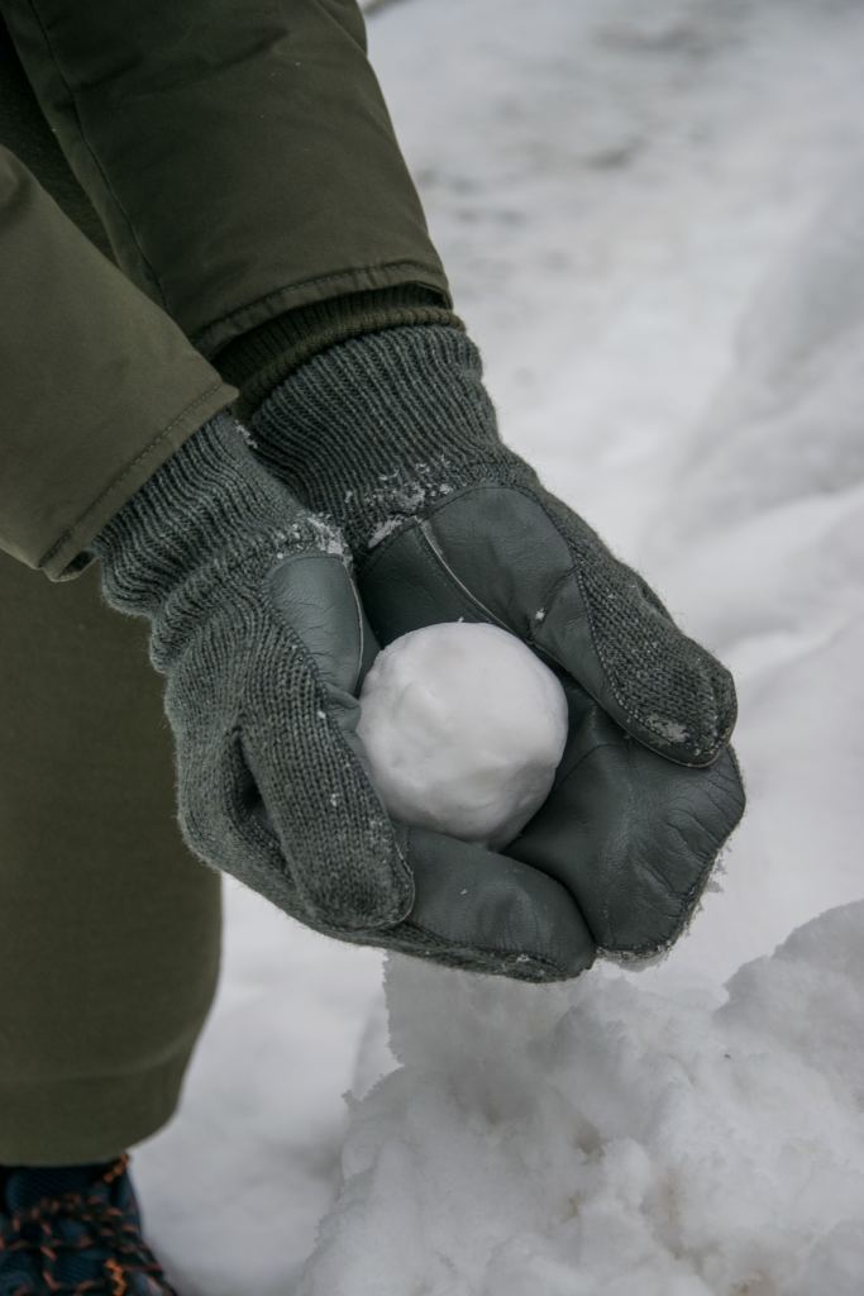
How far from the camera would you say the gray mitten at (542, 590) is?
approx. 64.5 centimetres

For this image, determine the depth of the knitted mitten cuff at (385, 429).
approx. 67.5 centimetres

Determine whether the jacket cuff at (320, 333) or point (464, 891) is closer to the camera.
point (464, 891)

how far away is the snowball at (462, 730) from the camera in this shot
approx. 63.1 centimetres

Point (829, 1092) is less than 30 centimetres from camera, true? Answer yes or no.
no

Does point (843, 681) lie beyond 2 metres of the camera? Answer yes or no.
no

